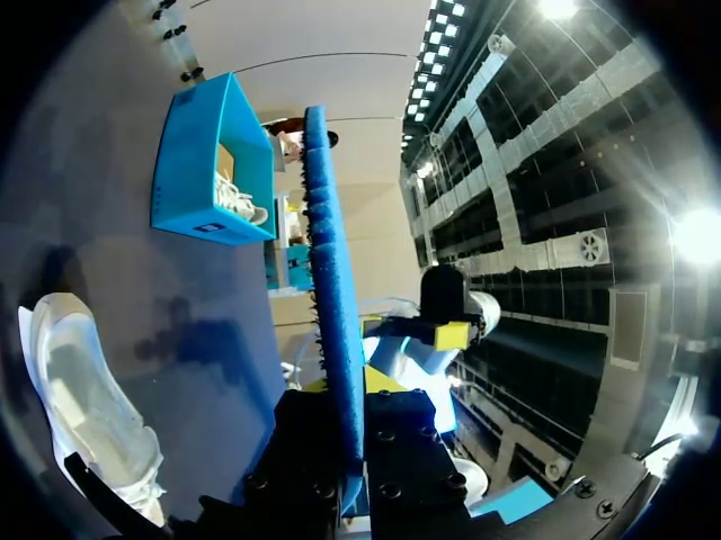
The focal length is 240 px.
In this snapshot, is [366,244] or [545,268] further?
[545,268]

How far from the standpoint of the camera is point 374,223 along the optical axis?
2574 mm

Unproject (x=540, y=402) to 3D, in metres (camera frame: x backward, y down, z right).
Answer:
(-3.535, 2.786, 4.003)

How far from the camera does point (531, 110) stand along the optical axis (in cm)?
274.2

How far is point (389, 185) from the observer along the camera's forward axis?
2675 mm

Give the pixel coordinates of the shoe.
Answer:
(85, 406)

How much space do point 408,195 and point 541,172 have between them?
4266 millimetres

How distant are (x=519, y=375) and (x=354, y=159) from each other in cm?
551.2

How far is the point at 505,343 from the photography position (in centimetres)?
461.6

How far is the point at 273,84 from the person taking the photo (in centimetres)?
144.8

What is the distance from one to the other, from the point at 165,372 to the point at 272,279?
1473 millimetres

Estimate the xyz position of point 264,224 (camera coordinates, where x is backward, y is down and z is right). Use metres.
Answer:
(-0.641, -0.149, -0.272)

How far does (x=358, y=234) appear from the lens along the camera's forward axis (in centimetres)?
253.9

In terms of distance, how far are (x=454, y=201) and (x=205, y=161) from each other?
6.25 metres

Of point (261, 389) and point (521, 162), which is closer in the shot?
point (261, 389)

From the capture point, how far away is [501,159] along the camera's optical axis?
3.83 metres

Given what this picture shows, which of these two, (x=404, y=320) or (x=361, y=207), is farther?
(x=361, y=207)

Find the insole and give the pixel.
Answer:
[335, 305]

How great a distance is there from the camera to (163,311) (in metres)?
0.30
